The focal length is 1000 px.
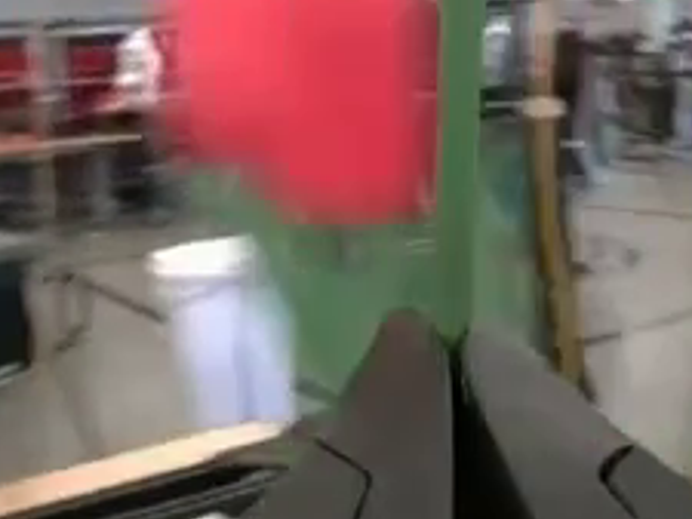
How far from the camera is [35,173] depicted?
399.9 centimetres

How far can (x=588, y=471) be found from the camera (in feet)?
0.23

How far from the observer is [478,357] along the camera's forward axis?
0.09 meters

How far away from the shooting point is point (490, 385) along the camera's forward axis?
8.7 cm

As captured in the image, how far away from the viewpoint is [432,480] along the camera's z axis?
7.0cm

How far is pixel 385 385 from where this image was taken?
0.09 m

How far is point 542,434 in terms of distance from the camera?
0.08 m

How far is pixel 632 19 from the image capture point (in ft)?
12.49

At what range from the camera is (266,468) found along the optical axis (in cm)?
75.2
